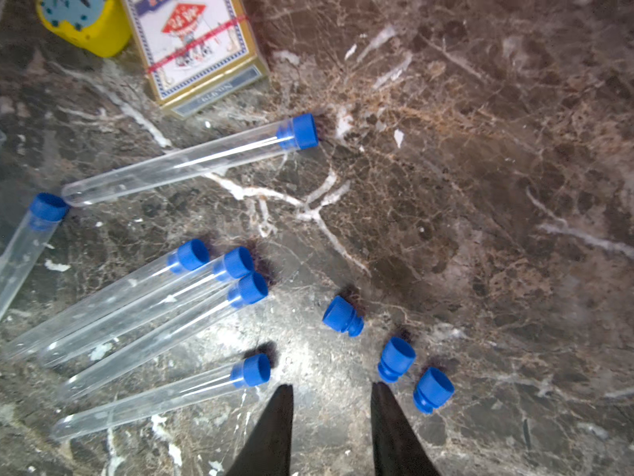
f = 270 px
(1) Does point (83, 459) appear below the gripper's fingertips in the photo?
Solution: yes
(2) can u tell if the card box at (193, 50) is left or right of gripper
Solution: left
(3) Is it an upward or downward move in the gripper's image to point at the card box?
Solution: up
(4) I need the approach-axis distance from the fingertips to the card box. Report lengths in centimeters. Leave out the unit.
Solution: 9.9
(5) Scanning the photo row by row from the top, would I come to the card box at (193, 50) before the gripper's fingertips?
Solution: yes
